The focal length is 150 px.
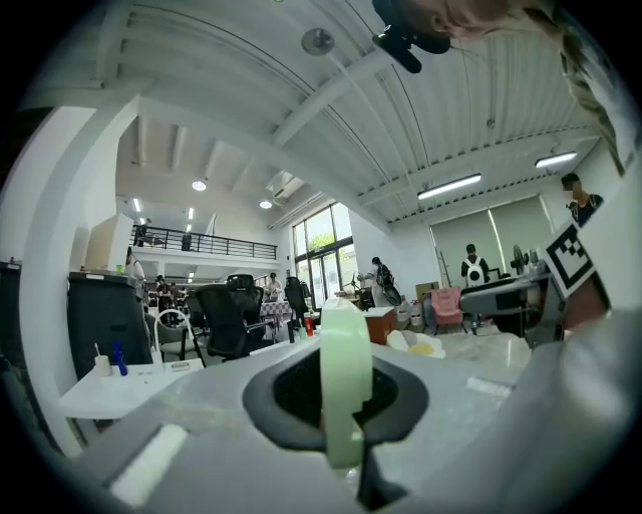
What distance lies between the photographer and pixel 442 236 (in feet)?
11.224

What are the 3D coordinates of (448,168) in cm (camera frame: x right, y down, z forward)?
(193.8, -145.6, 174.1)

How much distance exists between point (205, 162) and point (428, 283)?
28.101 feet

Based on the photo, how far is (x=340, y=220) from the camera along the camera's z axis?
572.3cm

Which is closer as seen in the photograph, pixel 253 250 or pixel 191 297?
pixel 191 297

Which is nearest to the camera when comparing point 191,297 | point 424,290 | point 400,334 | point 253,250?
point 400,334

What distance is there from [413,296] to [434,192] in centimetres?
271.3

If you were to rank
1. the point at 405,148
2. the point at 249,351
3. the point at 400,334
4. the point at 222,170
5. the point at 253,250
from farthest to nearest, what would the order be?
1. the point at 253,250
2. the point at 222,170
3. the point at 400,334
4. the point at 405,148
5. the point at 249,351

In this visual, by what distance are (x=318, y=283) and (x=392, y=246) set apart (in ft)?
11.090

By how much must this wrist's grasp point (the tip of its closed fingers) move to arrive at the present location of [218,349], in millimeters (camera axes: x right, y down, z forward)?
(-852, 651, 835)

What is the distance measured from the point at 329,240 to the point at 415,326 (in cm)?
427.1

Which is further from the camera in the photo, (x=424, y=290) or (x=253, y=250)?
(x=253, y=250)

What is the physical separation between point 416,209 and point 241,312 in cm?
422.6

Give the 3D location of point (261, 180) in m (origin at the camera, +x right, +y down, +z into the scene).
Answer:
(-2.710, -3.451, 5.709)

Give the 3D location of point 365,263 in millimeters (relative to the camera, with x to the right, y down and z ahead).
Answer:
(1274, 80, 4622)

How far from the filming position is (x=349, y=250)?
5.386 meters

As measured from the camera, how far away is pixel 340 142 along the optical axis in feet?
4.995

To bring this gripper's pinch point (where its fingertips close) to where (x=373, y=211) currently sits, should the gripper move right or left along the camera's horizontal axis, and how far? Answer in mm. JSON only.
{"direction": "right", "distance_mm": 1091}

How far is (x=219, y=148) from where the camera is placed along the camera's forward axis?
3866mm

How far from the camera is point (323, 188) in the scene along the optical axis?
204.2 cm

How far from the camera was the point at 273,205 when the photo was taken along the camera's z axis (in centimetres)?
714.4

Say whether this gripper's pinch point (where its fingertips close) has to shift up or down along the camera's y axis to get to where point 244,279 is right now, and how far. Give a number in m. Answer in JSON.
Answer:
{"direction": "down", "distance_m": 0.149}

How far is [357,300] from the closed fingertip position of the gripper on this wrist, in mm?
4270

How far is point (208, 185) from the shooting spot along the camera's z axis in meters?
5.182

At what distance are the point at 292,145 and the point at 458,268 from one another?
444.5 centimetres

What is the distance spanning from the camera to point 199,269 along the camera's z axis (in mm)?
5209

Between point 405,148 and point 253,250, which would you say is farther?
point 253,250
